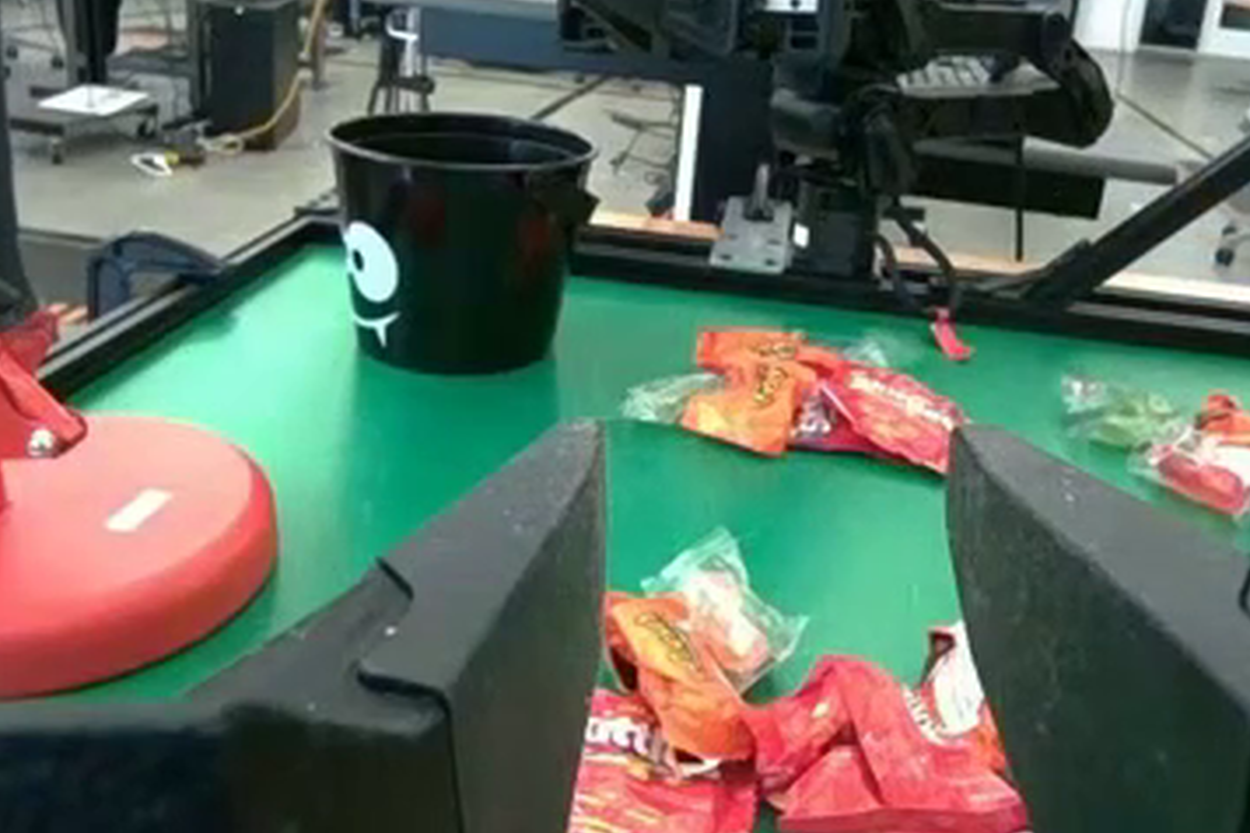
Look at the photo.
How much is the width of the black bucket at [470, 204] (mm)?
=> 113 mm
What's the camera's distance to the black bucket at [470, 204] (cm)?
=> 56.1 cm
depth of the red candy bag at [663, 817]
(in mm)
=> 309 mm
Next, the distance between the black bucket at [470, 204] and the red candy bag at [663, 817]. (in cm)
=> 32.6 cm
